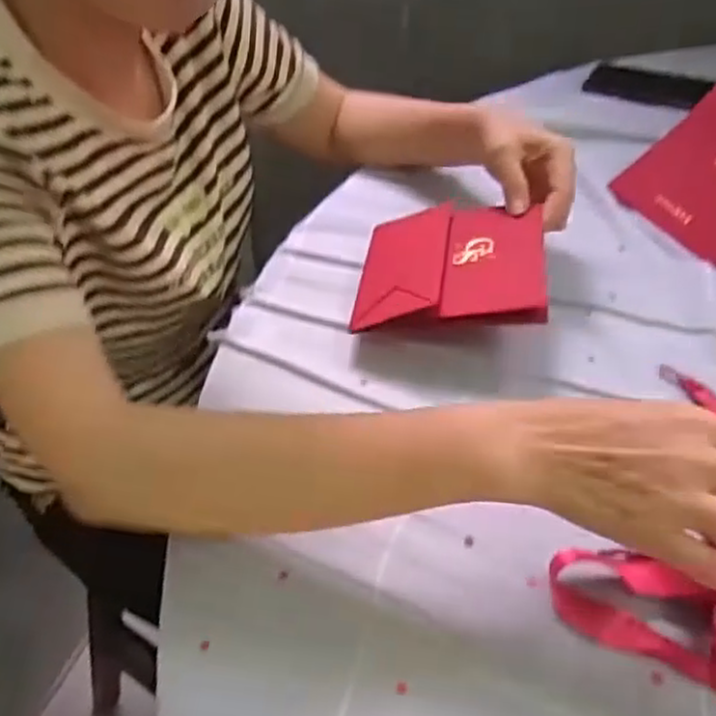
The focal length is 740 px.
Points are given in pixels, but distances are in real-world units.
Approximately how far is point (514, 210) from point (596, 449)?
0.268m

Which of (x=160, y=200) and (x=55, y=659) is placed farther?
(x=55, y=659)

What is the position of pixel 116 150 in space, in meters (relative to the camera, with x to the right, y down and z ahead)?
(-0.182, -0.156, 0.554)

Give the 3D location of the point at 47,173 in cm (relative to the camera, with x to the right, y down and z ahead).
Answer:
(-19.4, -11.6, 46.2)

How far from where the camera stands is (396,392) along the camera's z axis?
0.511 metres

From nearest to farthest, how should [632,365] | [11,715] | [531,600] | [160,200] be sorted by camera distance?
[531,600], [632,365], [160,200], [11,715]

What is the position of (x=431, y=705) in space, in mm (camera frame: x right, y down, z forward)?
(36, 169, 358)

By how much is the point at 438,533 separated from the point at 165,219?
1.167 ft

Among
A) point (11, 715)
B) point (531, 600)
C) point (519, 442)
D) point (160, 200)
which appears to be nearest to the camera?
point (519, 442)

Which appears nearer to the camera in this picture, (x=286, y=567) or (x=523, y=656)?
(x=523, y=656)

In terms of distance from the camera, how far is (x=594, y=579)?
1.267 feet

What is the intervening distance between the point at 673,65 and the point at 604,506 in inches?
27.90

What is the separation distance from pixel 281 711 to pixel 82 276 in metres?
0.336

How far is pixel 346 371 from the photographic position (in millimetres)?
524

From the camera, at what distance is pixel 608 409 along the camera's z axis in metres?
0.350

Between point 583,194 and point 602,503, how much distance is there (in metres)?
0.418

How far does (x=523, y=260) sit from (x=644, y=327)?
10.3 cm

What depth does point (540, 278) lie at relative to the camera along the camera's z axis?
0.521 m

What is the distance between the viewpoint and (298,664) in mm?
378

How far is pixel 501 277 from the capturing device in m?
0.522

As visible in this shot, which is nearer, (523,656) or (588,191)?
(523,656)

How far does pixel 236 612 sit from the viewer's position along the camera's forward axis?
39.6cm

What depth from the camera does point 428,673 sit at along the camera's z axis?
369 mm
